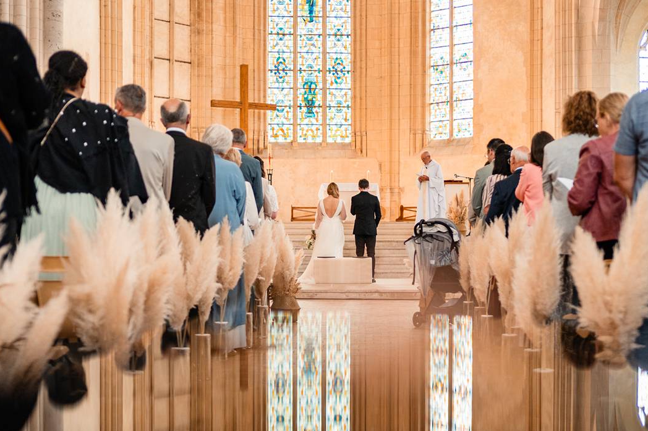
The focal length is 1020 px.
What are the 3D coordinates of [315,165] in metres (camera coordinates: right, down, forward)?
(-0.18, -1.08, 21.99)

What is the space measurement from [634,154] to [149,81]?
16.5 m

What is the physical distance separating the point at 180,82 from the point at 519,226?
664 inches

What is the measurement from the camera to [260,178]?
779 cm

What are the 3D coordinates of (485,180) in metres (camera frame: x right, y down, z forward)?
(1.35, -0.29, 8.53)

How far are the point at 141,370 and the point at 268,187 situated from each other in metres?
7.22

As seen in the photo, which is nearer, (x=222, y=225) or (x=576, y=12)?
(x=222, y=225)

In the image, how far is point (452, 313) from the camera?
6.25 metres

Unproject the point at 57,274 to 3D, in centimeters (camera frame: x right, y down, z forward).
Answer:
(-100, 22, 386)

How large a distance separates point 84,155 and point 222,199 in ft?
6.76

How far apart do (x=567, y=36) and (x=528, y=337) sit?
46.2 feet

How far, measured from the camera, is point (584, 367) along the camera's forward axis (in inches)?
115

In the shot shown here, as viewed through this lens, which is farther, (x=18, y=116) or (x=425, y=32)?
(x=425, y=32)

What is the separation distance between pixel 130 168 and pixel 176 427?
2552mm

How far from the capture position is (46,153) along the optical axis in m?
4.25

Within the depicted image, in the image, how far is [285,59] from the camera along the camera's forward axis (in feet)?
73.8

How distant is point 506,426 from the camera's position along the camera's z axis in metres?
2.07

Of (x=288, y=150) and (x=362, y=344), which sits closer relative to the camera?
(x=362, y=344)

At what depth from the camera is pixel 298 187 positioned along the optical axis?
72.0 ft

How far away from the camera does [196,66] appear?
21072 mm

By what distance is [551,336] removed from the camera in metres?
3.88

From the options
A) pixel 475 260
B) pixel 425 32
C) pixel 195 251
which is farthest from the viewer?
pixel 425 32

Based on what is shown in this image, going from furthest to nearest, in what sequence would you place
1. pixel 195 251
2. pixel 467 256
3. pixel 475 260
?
pixel 467 256
pixel 475 260
pixel 195 251
